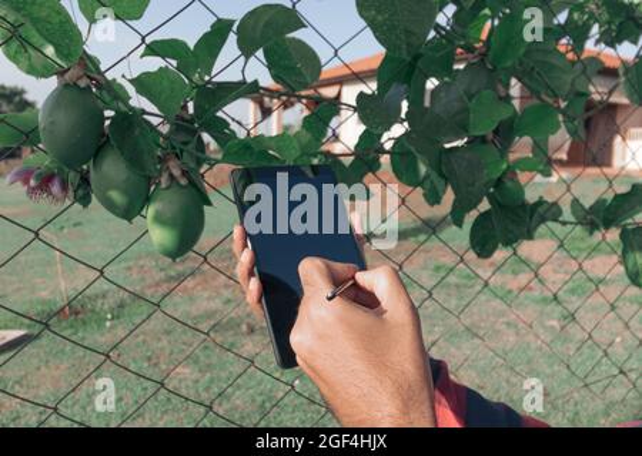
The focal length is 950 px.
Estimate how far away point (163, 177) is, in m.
0.81
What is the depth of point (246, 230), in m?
0.88
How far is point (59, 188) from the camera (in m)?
0.87
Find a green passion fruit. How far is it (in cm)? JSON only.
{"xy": [72, 126], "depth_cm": 76.1}
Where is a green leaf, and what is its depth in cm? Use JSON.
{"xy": [472, 173], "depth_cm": 99.6}
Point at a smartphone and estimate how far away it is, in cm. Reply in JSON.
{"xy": [291, 237], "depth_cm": 88.5}
